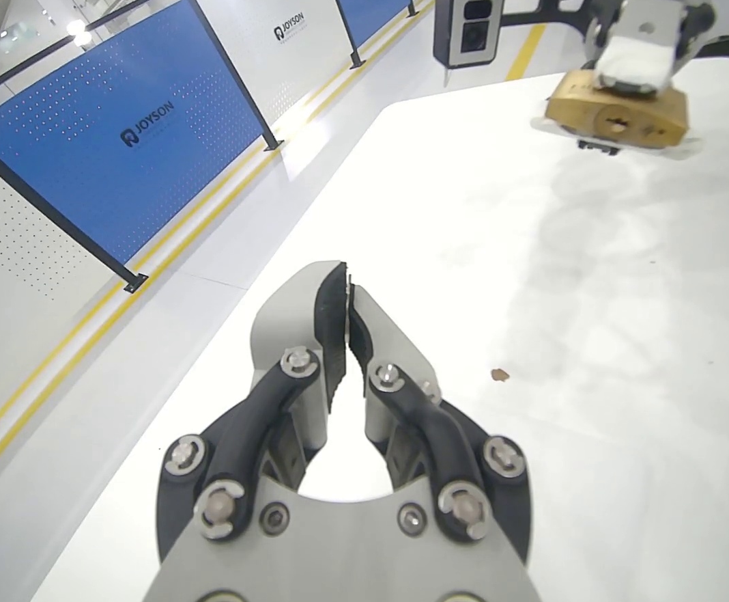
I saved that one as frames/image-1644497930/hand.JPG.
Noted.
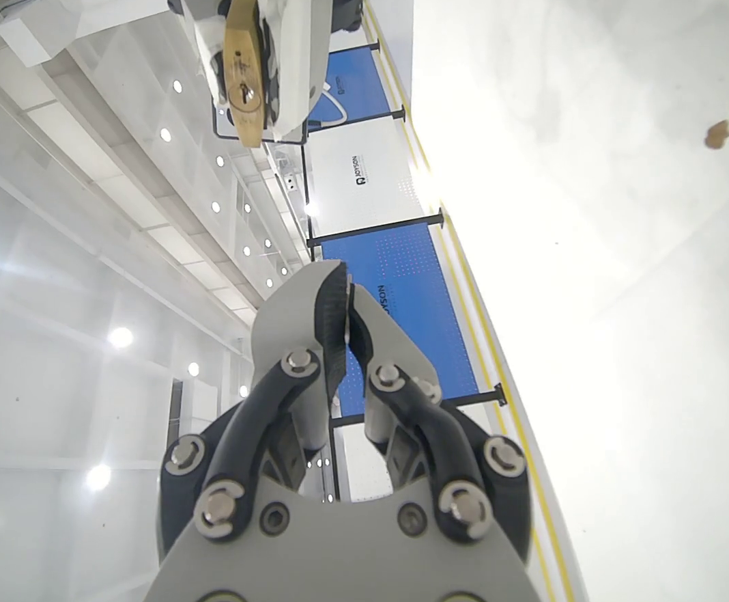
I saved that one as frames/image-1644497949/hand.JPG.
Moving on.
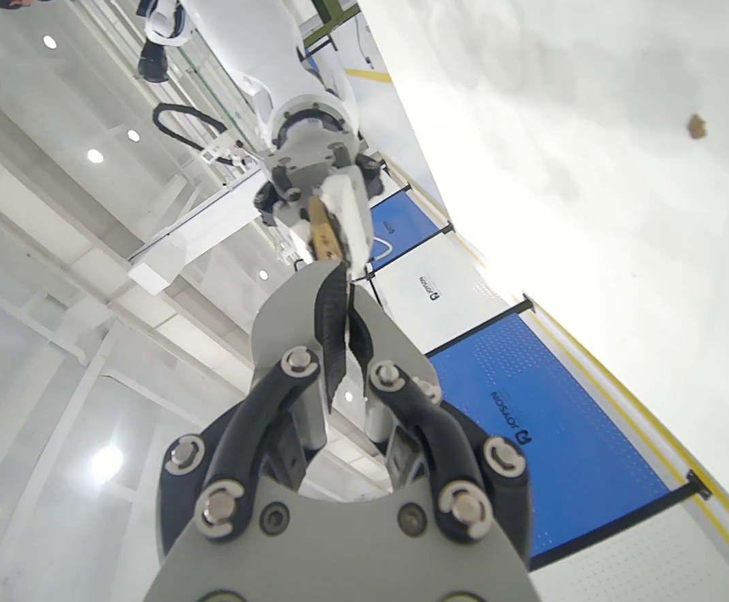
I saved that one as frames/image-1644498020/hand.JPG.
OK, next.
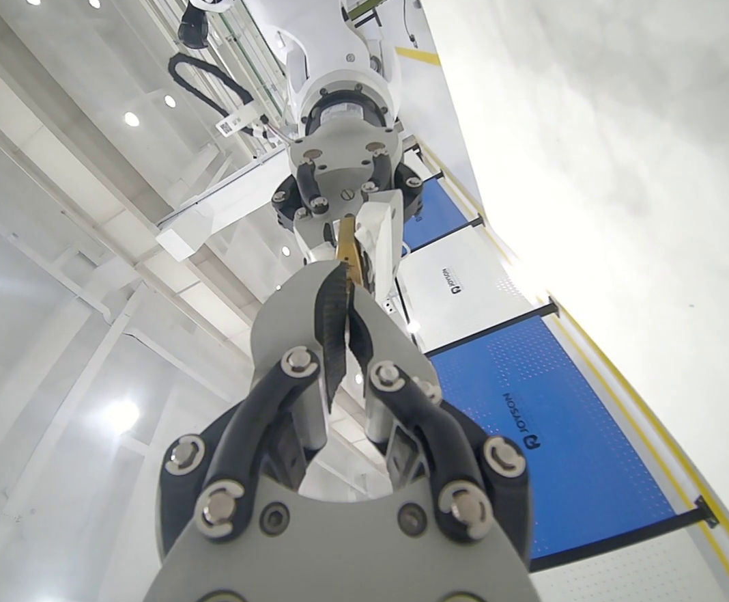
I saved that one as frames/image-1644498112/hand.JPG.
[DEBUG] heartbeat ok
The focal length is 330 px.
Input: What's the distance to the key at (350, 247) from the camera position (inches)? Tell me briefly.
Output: Its depth is about 6.0 inches.
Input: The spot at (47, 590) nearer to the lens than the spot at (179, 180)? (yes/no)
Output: yes
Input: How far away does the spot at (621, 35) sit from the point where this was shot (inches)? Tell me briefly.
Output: About 7.7 inches from the camera.
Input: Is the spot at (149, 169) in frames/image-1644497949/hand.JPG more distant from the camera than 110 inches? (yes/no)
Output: yes
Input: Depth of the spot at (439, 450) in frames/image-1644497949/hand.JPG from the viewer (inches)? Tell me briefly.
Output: 2.8 inches from the camera.
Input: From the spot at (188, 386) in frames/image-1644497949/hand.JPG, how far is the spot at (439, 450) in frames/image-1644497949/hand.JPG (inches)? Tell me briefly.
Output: Around 210.6 inches, point to point.
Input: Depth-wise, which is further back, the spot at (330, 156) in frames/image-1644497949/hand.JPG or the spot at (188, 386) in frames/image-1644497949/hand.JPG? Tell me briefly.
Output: The spot at (188, 386) in frames/image-1644497949/hand.JPG is farther.
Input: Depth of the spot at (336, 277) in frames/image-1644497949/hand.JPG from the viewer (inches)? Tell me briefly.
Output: Looks like 4.8 inches.
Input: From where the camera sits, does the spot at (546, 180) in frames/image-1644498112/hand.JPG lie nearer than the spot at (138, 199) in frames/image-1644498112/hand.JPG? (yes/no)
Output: yes
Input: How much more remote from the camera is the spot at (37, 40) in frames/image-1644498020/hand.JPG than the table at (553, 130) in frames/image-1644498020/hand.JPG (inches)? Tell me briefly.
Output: The spot at (37, 40) in frames/image-1644498020/hand.JPG is farther by 119.0 inches.
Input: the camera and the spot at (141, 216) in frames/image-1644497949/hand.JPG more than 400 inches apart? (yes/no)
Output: no
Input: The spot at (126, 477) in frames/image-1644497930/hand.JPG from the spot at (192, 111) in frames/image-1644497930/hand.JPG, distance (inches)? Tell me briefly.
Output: Roughly 90.3 inches.
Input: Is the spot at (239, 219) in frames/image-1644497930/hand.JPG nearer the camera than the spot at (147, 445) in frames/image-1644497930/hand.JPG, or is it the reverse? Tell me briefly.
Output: The spot at (147, 445) in frames/image-1644497930/hand.JPG, I think.
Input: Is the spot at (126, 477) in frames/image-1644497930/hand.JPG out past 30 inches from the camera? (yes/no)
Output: no
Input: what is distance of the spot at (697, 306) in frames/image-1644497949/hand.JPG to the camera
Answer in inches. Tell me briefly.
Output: Roughly 6.7 inches from the viewpoint.
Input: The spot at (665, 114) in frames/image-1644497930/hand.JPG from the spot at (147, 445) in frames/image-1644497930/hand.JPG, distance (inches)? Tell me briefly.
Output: Roughly 19.2 inches in a straight line.
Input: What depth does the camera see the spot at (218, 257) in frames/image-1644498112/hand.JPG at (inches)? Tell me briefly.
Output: Maybe 192.7 inches.
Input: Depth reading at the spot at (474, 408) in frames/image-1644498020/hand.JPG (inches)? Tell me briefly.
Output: Its depth is about 90.2 inches.
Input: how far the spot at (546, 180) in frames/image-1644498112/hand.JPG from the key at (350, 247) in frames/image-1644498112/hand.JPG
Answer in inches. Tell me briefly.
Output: approx 14.3 inches
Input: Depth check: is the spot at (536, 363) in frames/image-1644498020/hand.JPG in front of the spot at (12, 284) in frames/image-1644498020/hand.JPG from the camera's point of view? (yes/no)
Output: yes
